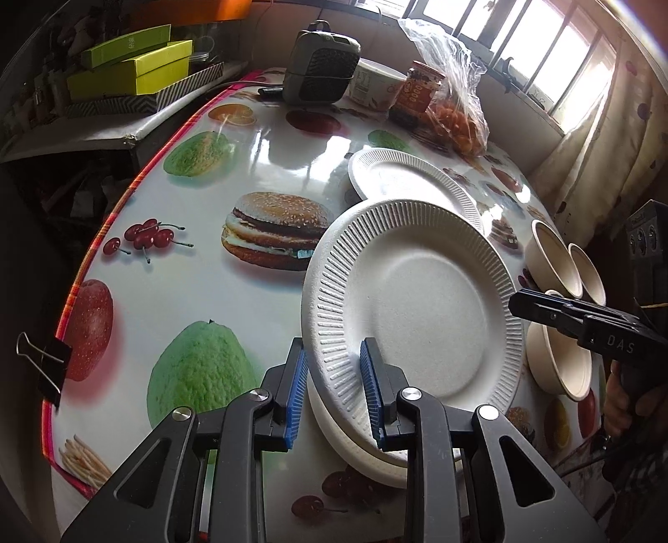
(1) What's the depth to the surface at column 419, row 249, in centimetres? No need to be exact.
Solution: 17 cm
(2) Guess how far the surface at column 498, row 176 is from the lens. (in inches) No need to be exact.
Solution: 18 in
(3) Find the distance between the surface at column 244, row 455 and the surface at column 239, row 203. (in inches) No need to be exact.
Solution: 8 in
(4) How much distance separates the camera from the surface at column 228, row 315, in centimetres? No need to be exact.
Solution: 16 cm
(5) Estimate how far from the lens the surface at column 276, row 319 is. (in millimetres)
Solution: 168 mm
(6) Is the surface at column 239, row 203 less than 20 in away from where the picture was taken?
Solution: Yes
